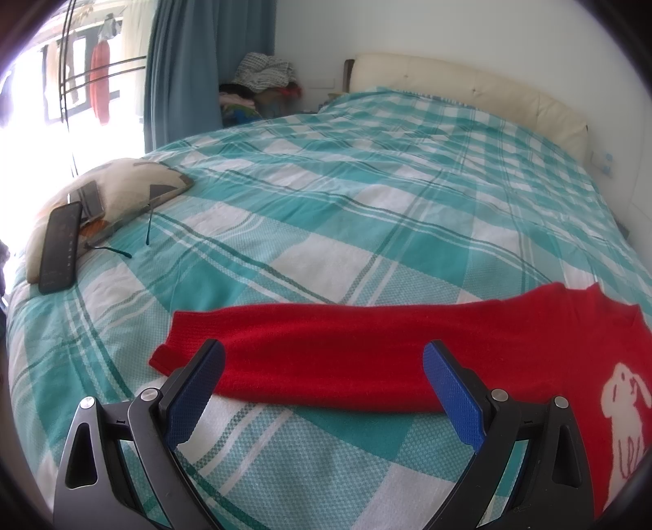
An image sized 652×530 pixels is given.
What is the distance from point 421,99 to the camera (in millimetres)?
1099

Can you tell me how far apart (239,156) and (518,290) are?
601mm

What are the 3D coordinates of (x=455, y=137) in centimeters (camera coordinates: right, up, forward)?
(61.8, 62.0, 93.0)

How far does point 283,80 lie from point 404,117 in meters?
1.14

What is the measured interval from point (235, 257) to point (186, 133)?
1.56 metres

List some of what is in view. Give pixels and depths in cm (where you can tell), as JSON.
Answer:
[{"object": "cushion", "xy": [122, 192], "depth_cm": 33.1}, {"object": "phone", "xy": [59, 249]}]

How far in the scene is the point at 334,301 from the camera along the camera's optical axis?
21.4 cm

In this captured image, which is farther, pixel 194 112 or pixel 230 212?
pixel 194 112

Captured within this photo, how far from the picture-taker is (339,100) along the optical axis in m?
1.35

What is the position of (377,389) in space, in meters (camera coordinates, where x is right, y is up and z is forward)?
(0.035, -0.077, 0.148)

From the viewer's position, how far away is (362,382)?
154mm

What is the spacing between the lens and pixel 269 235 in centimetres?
28.3

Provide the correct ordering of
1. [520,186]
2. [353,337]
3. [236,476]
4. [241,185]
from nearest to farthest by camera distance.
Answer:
[236,476], [353,337], [241,185], [520,186]

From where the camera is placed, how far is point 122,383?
0.423 ft

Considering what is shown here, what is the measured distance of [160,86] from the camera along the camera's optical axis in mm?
1017

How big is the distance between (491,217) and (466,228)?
0.295 ft

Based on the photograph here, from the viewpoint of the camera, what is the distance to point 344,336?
0.18 meters

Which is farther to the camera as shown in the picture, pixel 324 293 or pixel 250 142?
pixel 250 142
